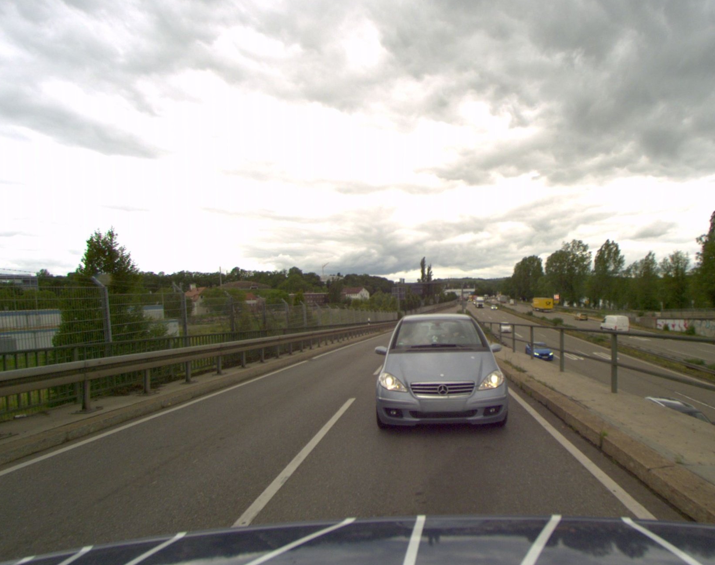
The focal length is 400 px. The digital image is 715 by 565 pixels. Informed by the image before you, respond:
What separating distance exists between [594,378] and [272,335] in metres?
22.8

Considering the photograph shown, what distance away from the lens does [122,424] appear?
6.66 m

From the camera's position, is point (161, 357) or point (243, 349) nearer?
point (161, 357)

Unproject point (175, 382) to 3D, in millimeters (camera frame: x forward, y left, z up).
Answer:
(10266, 4251, -2454)

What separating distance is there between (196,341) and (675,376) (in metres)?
30.8

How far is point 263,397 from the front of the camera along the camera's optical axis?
887 centimetres

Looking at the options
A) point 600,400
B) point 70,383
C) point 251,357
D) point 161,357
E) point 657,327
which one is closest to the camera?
point 600,400

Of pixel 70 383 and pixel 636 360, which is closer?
pixel 70 383

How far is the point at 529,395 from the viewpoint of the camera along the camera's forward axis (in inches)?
263

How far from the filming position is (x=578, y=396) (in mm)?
6231

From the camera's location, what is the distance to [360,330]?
29409 mm

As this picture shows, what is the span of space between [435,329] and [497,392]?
1.69 metres

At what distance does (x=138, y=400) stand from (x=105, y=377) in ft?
4.63

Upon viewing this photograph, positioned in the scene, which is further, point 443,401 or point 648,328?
point 648,328

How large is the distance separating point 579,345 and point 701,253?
108 feet

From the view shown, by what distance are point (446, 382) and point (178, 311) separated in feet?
26.6

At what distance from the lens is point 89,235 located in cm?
1218

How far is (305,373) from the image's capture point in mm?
12178

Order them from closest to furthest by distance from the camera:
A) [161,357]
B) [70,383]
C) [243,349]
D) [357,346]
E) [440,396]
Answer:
[440,396]
[70,383]
[161,357]
[243,349]
[357,346]

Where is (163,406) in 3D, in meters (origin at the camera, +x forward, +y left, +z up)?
(7.75, 3.42, -2.28)

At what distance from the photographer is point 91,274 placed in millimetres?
12130

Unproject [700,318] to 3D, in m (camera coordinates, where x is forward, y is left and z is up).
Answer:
(44.36, -43.78, -4.43)

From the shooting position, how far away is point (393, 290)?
7031 centimetres
